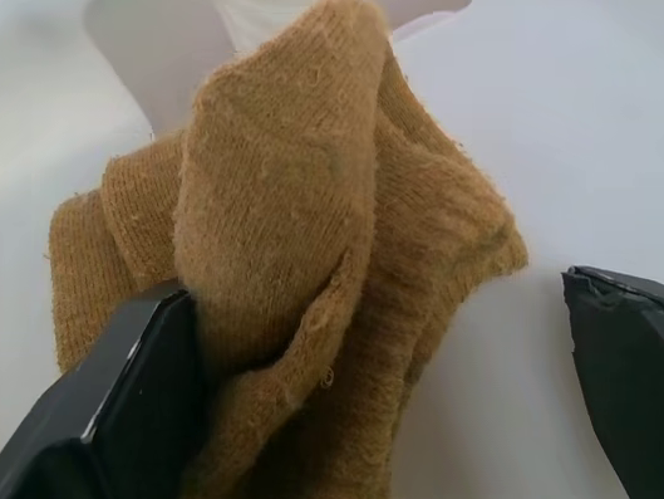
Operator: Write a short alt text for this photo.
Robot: A folded brown knit cloth between two black gripper fingers on a white surface.
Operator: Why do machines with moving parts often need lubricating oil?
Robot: Oil reduces friction between the parts, so they wear less and stay cooler.
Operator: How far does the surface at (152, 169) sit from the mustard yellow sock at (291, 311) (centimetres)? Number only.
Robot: 4.7
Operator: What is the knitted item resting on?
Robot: A smooth white surface
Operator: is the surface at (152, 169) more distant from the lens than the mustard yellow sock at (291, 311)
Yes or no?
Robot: Yes.
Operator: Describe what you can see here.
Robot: A close-up shows a bunched-up, mustard-brown knitted item lying on a pale surface, with a dark gripper finger on either side.
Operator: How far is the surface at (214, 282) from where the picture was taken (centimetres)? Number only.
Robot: 7.7
